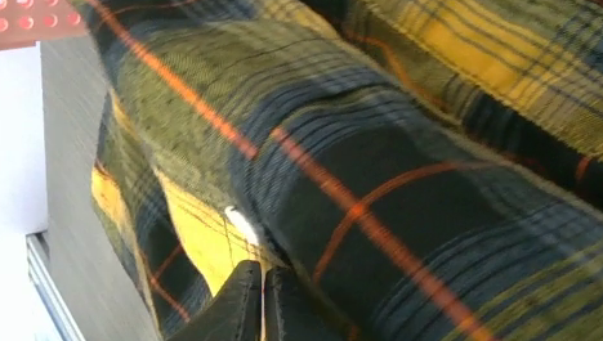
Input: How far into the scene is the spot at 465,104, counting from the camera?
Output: Estimated at 162 millimeters.
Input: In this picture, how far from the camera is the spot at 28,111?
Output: Its depth is about 617 millimeters.
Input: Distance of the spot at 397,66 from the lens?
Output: The spot at 397,66 sits about 174 millimeters away.
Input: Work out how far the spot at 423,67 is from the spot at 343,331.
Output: Approximately 90 millimeters.
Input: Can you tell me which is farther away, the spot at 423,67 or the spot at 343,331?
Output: The spot at 423,67, it's more distant.
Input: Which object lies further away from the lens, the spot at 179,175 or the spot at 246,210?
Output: The spot at 179,175 sits farther back.
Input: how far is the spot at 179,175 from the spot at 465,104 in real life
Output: ~85 millimeters
